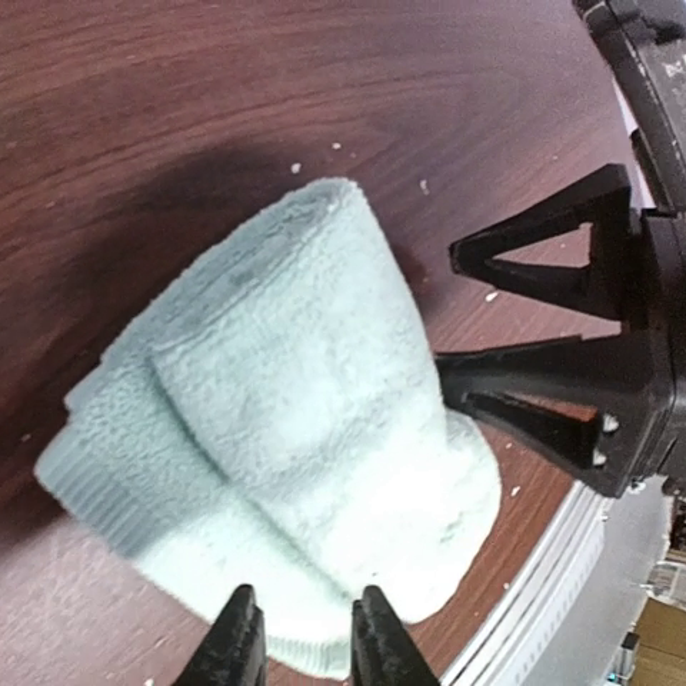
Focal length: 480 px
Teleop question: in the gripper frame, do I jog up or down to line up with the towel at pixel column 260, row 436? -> Up
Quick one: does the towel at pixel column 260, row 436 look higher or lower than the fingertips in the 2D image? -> Higher
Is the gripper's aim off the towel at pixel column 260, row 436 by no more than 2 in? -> Yes
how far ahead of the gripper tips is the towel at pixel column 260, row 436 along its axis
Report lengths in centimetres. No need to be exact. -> Approximately 3 cm
